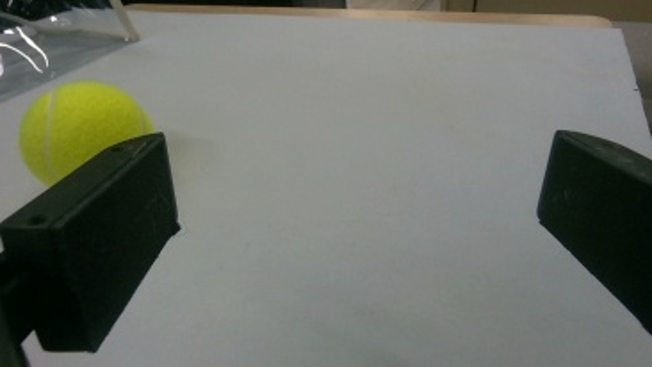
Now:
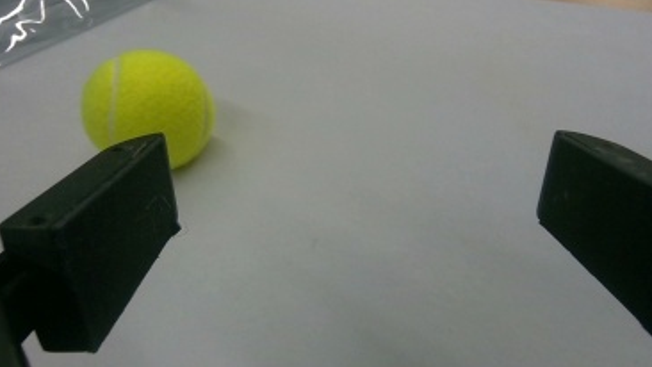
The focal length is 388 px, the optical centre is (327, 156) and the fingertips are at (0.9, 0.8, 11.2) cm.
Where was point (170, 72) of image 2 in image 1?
[106, 99]
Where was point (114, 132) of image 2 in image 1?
[51, 157]
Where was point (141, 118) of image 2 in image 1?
[76, 141]
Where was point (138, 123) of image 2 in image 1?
[73, 147]
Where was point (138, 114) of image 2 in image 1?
[72, 138]
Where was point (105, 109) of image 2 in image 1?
[41, 136]
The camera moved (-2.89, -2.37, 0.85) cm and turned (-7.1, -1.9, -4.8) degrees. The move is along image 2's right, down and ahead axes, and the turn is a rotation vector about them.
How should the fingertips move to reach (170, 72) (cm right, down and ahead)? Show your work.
Match in image 1: (106, 99)
Lens distortion: small
Without the rotation = (106, 99) rotated by (7.1, 1.9, 4.8) degrees = (124, 32)
Parallax in x = 124 − 170 = -46 px
Pixels from centre = 124 − 327 = -203 px
Depth = (focal length × move right − pixels from centre × move ahead) / parallax = (388 × (-2.89) − (-203) × 0.85) / (-46) = (-1121.32 − (-172.55)) / (-46) = -948.77 / (-46) = 20.6 cm
Right of the camera = (x − centre x) × depth / focal length = (170 − 327) × 20.6 / 388 = -8.3 cm
Down from the camera = (y − centre y) × depth / focal length = (72 − 156) × 20.6 / 388 = -4.5 cm
Offset = (right, down, depth) − fingertips = (-8.3, -4.5, 20.6) − (0.9, 0.8, 11.2) = (-9.2, -5.3, 9.4) cm
Between the fingers? no
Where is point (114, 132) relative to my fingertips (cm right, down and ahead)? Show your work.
Match in image 1: (51, 157)
Lens distortion: small
Without the rotation = (51, 157) rotated by (7.1, 1.9, 4.8) degrees = (70, 87)
Parallax in y = 87 − 132 = -45 px
Pixels from centre = 87 − 156 = -69 px
Depth = (focal length × move down − pixels from centre × move ahead) / parallax = (388 × (-2.37) − (-69) × 0.85) / (-45) = (-919.56 − (-58.65)) / (-45) = -860.91 / (-45) = 19.1 cm
Right of the camera = (x − centre x) × depth / focal length = (114 − 327) × 19.1 / 388 = -10.5 cm
Down from the camera = (y − centre y) × depth / focal length = (132 − 156) × 19.1 / 388 = -1.2 cm
Offset = (right, down, depth) − fingertips = (-10.5, -1.2, 19.1) − (0.9, 0.8, 11.2) = (-11.4, -2.0, 7.9) cm
Between the fingers? no
